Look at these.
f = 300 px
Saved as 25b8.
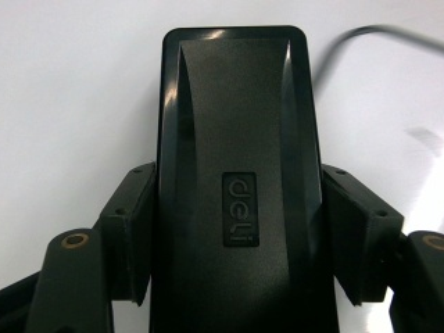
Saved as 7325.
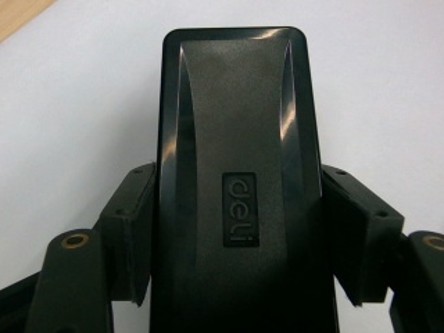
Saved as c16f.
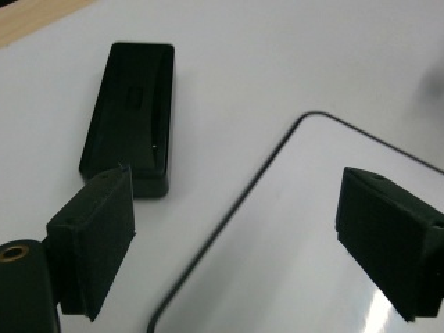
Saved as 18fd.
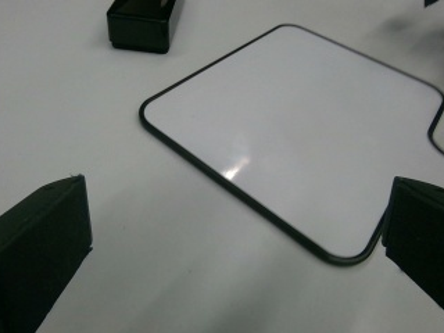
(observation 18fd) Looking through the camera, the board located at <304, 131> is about 0.209 meters away.
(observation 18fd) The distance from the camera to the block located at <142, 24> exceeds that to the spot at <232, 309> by 0.105 meters.
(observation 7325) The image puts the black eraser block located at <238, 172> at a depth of 0.082 meters.
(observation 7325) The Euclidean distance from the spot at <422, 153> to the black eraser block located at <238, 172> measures 0.127 meters.
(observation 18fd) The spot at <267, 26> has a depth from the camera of 0.311 meters.
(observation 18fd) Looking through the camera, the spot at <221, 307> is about 0.132 meters away.
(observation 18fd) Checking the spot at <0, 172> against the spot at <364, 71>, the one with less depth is the spot at <0, 172>.
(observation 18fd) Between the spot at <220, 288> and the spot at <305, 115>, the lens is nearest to the spot at <220, 288>.
